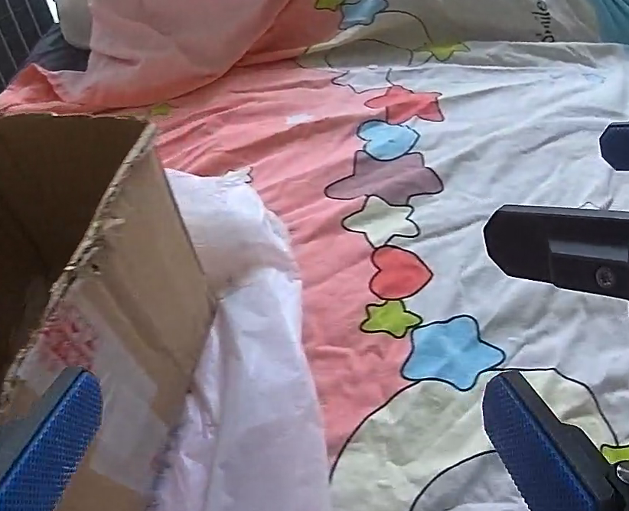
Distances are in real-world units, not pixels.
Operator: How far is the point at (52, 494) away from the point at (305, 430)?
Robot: 17.6 centimeters.
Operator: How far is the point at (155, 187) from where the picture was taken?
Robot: 21.7 centimeters.
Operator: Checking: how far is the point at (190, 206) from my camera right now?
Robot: 34.9 centimeters.
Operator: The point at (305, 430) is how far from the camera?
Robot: 24.2 centimeters.
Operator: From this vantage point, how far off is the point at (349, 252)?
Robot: 35.0 centimeters.
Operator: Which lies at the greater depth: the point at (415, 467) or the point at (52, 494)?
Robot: The point at (415, 467).
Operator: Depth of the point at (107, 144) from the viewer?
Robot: 23.5 centimeters.
